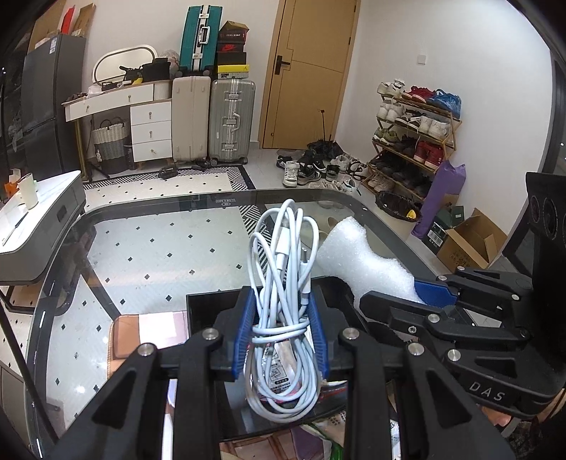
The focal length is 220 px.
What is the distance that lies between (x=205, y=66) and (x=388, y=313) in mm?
1831

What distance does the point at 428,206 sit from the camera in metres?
1.206

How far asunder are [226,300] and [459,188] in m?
1.592

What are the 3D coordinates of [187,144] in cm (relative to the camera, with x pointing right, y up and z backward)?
(-76.2, 68.4, -153.3)

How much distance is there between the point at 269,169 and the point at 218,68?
97.1 centimetres

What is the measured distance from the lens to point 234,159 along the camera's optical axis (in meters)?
1.733

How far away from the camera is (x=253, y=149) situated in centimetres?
219.6

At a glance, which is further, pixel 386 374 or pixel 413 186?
pixel 413 186

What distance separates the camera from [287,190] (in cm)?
52.6

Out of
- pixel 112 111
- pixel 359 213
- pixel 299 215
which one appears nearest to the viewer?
pixel 299 215

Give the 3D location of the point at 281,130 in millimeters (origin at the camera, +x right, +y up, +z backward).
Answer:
(-13, 1078, -2192)

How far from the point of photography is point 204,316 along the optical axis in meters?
0.176

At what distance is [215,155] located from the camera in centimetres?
166.5

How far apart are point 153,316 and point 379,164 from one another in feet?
6.007

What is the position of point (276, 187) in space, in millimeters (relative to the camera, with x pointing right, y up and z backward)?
(-49, 304, -1533)

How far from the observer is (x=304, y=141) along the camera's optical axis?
7.731 feet

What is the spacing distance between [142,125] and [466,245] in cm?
231.1

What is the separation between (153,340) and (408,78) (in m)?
2.196

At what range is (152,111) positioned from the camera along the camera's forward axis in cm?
126.2

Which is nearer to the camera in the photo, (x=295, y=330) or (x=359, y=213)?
(x=295, y=330)

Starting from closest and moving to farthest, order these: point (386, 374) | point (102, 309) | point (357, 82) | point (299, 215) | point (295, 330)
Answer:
1. point (386, 374)
2. point (295, 330)
3. point (299, 215)
4. point (102, 309)
5. point (357, 82)

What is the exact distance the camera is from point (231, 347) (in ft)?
0.236

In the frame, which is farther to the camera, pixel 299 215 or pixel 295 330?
pixel 299 215
